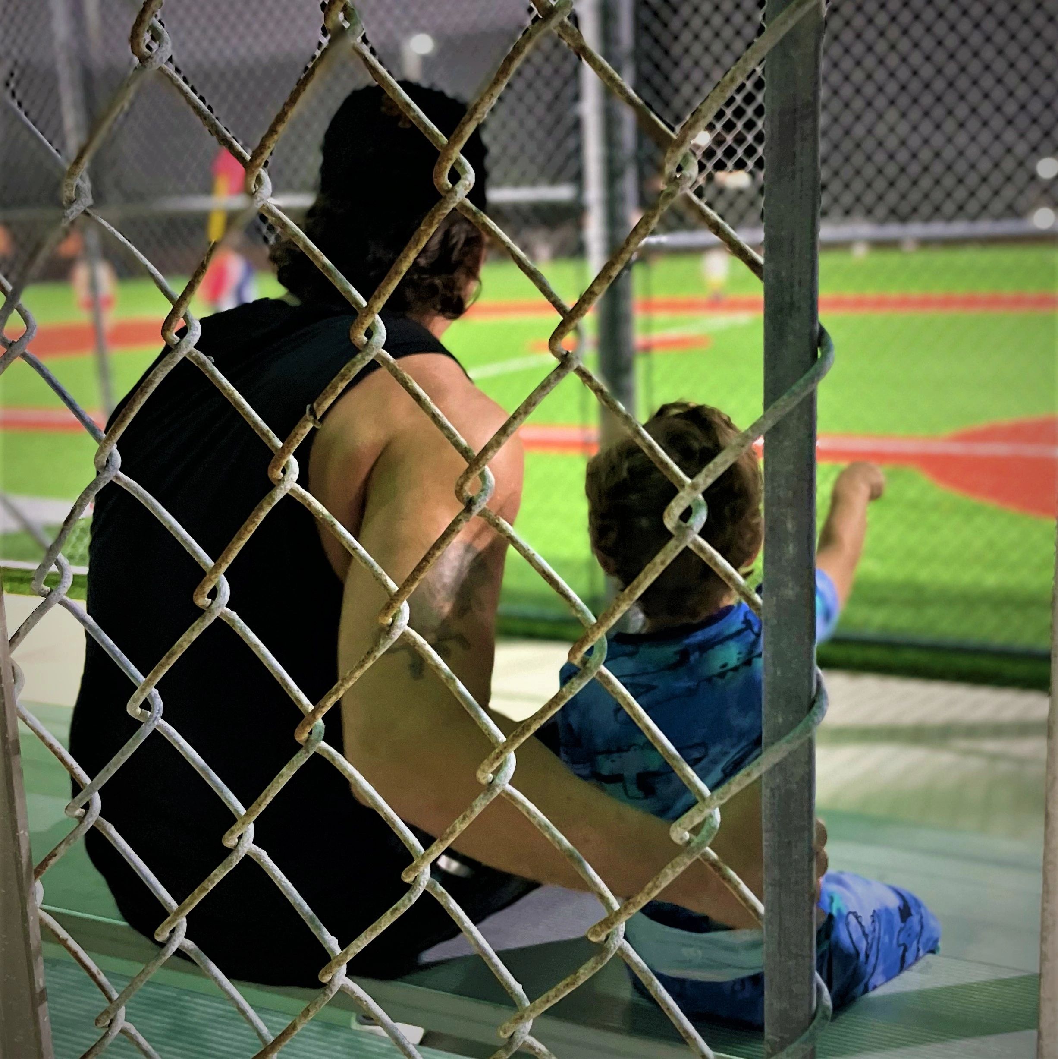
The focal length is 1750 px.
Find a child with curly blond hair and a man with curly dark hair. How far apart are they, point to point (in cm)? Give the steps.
Child with curly blond hair: at (717, 710), depth ≈ 162.3 cm
Man with curly dark hair: at (331, 606), depth ≈ 162.1 cm
Offset in the image plane ≈ 37.1 cm
Depth offset = 162.3 - 162.1 = 0.2 cm
Distance = √(offset in the image plane² + depth offset²) = √(37.1² + 0.2²) = 37.1 cm
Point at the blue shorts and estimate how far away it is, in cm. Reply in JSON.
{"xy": [842, 950], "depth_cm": 164.8}
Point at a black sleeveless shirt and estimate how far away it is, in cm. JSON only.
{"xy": [223, 665], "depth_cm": 163.8}
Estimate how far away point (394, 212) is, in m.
1.683
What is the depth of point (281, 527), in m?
1.596
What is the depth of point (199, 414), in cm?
166.7
